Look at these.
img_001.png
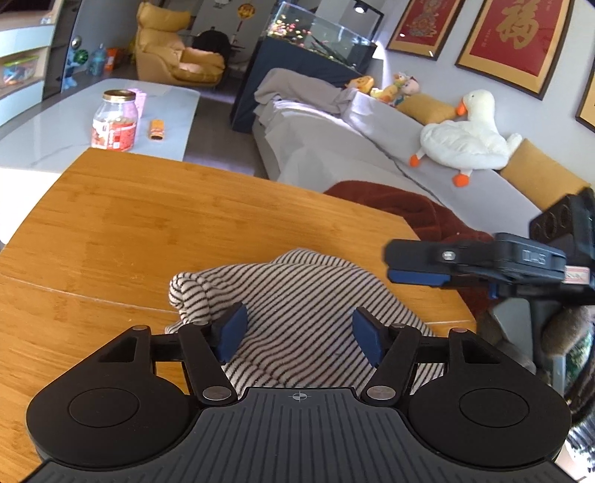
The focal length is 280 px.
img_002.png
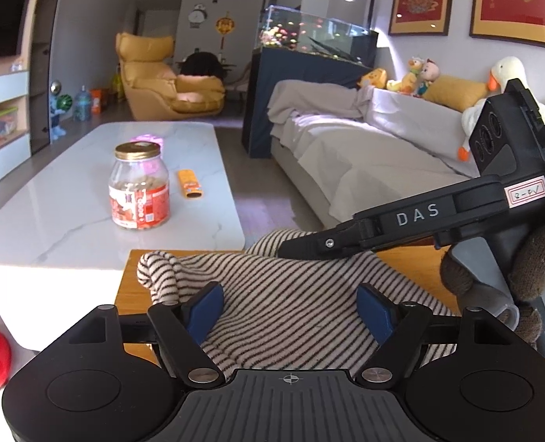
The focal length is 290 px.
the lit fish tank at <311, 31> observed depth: 198.0 centimeters
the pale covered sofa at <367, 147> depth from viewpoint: 115.6 centimeters
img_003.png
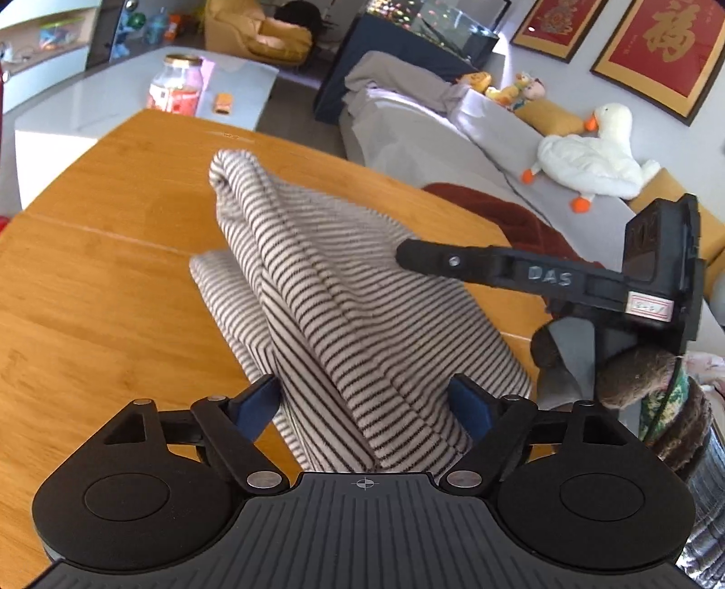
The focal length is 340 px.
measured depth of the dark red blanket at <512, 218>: 65.9 centimeters
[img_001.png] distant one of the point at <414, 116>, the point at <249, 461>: the point at <414, 116>
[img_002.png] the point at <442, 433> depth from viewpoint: 3.8 centimeters
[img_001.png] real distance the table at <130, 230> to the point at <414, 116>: 167.2 centimeters
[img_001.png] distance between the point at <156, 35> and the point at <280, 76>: 120.8 centimeters
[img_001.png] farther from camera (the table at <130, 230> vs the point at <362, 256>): the point at <362, 256>
